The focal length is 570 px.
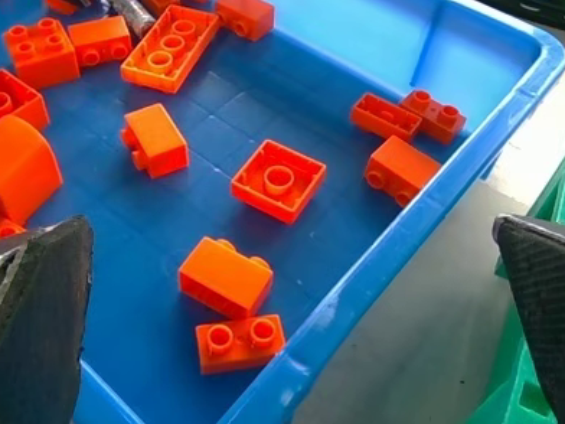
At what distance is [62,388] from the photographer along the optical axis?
8.0 centimetres

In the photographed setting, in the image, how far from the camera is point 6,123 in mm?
222

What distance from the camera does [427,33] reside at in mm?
275

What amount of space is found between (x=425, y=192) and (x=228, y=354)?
87mm

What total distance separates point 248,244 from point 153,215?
0.04m

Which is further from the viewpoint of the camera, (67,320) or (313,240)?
(313,240)

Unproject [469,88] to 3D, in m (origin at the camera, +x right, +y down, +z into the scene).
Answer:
(0.089, -0.059, 0.277)

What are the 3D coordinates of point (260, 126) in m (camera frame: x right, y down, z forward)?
(-0.011, -0.042, 0.280)

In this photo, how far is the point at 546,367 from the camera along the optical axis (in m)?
0.09

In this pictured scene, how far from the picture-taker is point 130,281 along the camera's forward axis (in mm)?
220

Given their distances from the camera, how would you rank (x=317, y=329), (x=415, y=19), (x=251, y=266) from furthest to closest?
(x=415, y=19), (x=251, y=266), (x=317, y=329)

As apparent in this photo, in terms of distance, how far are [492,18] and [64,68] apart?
0.672 ft

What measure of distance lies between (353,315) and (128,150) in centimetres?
14.6

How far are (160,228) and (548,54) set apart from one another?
179mm

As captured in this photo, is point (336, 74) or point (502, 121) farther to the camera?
point (336, 74)

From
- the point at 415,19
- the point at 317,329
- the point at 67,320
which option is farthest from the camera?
the point at 415,19

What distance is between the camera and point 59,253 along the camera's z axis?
80 millimetres

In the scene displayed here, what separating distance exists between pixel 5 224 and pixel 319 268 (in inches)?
5.05

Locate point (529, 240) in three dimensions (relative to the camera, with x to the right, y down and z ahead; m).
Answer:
(0.040, 0.004, 0.097)

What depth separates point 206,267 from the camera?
21.0 centimetres

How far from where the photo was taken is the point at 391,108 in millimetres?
278

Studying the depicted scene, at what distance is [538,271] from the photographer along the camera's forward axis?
0.09 m

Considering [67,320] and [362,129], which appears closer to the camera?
[67,320]
